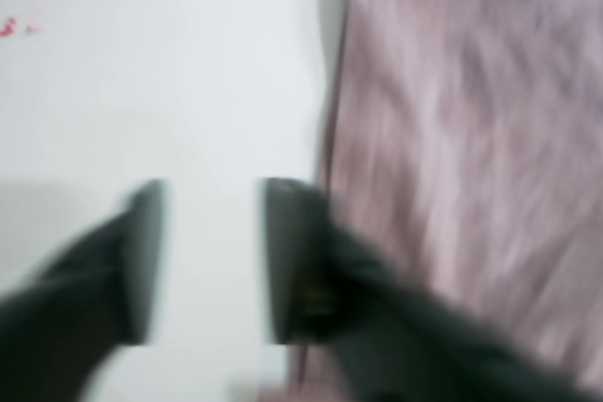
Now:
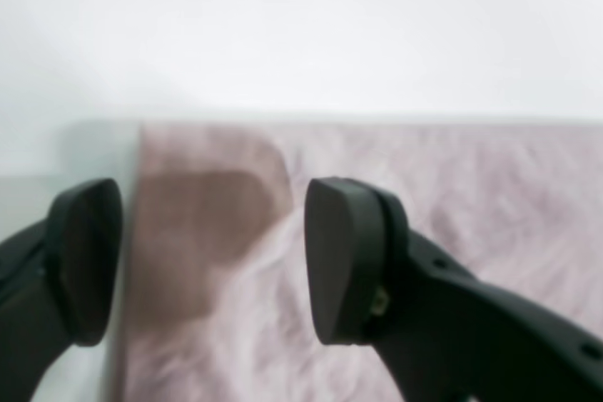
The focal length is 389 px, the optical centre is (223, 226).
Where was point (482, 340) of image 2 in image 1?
on the gripper
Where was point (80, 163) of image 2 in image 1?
out of view
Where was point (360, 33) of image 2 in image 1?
out of view
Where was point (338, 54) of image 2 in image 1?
out of view
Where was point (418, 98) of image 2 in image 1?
out of view
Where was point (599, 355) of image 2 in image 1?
on the gripper
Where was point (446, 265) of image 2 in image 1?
on the gripper
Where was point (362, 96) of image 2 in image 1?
out of view
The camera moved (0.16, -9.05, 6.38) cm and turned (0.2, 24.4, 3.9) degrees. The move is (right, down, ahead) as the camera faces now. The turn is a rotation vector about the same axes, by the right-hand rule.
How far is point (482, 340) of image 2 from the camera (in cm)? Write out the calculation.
Match in image 1: it moves with the camera, so can't triangulate
Estimated depth ≈ 6.2 cm
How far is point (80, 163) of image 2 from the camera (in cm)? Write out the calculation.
Match in image 1: out of view, so can't triangulate
Estimated depth ≈ 11.9 cm
